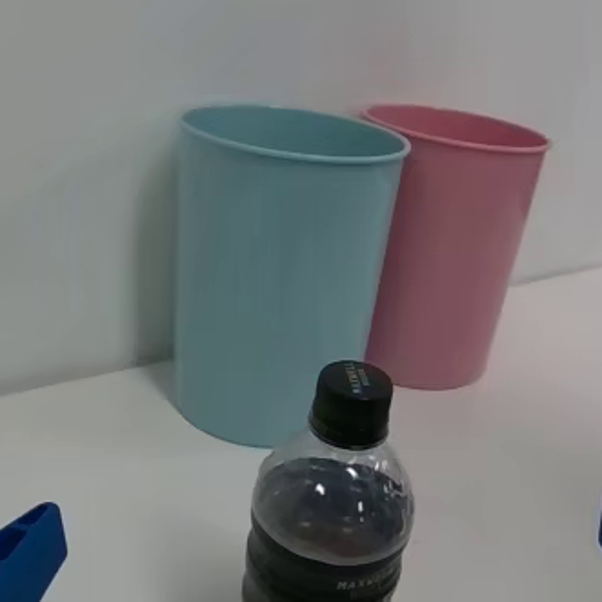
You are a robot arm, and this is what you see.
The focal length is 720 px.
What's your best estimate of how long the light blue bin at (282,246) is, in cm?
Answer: 26.4 cm
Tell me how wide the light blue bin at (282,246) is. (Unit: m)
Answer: 0.143 m
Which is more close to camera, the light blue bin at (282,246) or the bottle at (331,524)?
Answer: The bottle
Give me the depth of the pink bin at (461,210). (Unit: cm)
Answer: 56.5 cm
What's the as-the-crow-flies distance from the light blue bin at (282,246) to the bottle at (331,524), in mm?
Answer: 227 mm
